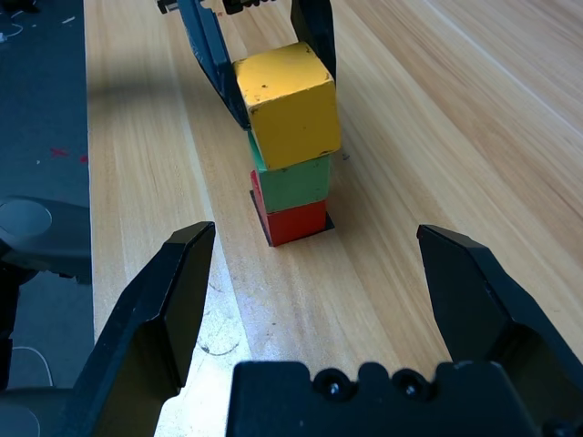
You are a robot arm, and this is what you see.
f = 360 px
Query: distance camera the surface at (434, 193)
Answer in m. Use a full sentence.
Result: The scene depth at the surface at (434, 193) is 0.261 m.
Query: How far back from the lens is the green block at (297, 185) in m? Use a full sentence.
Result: Relative to the camera, the green block at (297, 185) sits at a depth of 0.206 m.
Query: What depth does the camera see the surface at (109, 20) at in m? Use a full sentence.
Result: From where the picture was taken, the surface at (109, 20) is about 0.441 m away.
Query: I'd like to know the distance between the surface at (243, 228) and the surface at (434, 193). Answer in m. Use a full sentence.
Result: The 3D distance between the surface at (243, 228) and the surface at (434, 193) comes to 0.141 m.
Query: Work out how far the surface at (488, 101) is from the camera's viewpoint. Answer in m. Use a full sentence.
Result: The surface at (488, 101) sits 0.308 m from the camera.
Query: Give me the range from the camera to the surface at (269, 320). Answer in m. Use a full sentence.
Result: The camera is separated from the surface at (269, 320) by 0.219 m.
